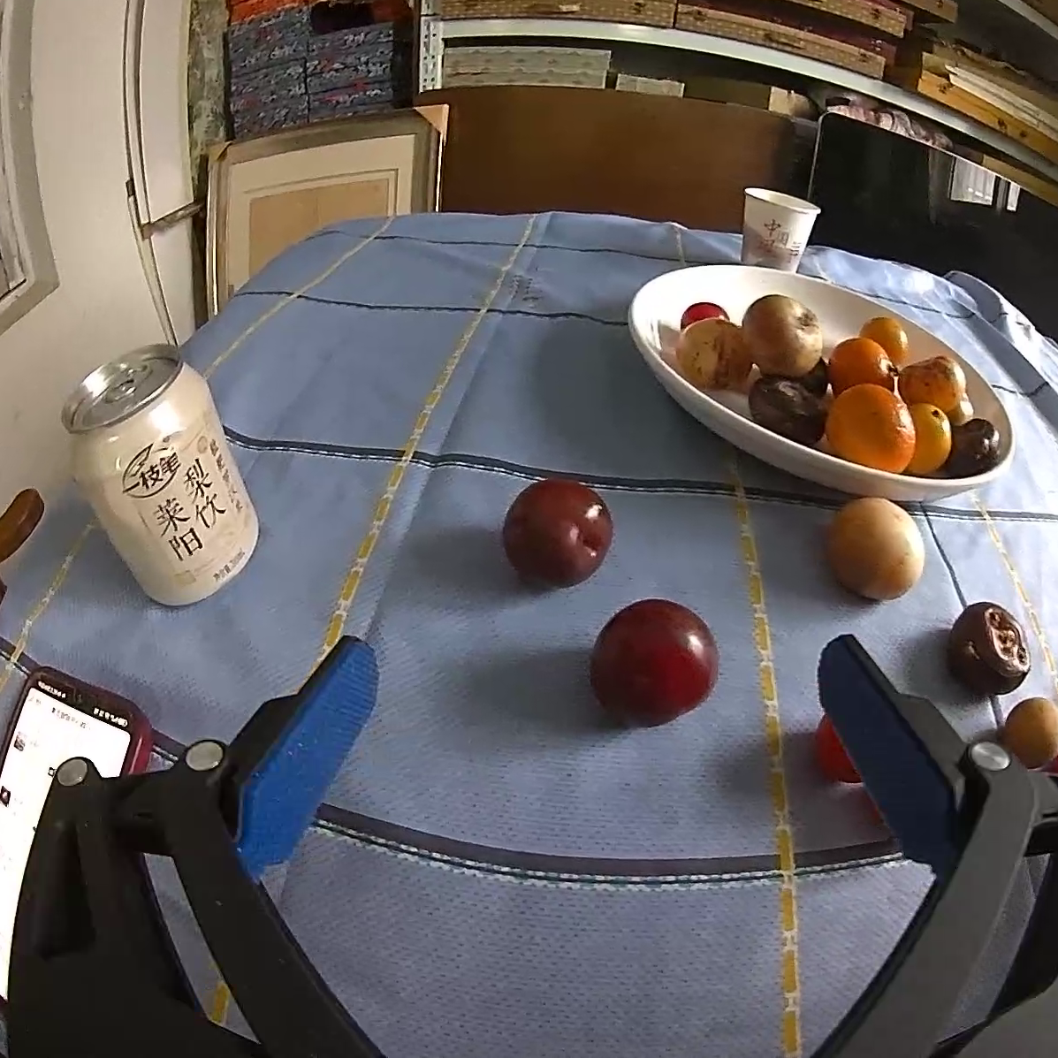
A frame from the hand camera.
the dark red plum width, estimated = 40 millimetres
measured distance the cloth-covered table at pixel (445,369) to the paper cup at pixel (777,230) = 323 millimetres
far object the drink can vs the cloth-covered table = the cloth-covered table
